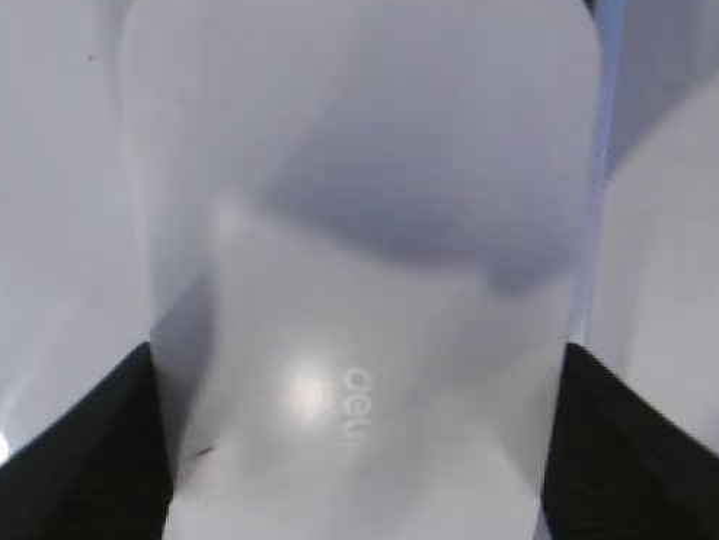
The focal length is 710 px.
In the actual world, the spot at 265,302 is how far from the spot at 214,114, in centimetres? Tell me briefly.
About 3 cm, straight-line.
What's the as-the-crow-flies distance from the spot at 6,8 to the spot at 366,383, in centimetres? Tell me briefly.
Somewhere around 8 cm.
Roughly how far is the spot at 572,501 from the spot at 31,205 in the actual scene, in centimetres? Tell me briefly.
approx 10 cm
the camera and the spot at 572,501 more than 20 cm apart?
no
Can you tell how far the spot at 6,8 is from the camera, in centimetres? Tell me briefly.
11 cm, roughly.
